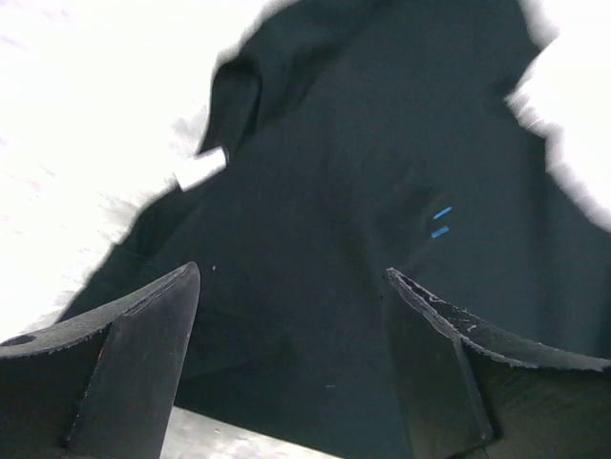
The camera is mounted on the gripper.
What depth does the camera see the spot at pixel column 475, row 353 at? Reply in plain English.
In camera coordinates, the spot at pixel column 475, row 353 has a depth of 0.070 meters.

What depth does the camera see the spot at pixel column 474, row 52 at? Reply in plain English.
In camera coordinates, the spot at pixel column 474, row 52 has a depth of 0.379 meters.

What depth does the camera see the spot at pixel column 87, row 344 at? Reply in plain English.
In camera coordinates, the spot at pixel column 87, row 344 has a depth of 0.075 meters.

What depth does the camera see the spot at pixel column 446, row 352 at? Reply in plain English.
In camera coordinates, the spot at pixel column 446, row 352 has a depth of 0.082 meters.

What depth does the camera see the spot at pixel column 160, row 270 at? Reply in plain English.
In camera coordinates, the spot at pixel column 160, row 270 has a depth of 0.245 meters.

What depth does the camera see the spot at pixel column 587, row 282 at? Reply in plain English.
In camera coordinates, the spot at pixel column 587, row 282 has a depth of 0.501 meters.

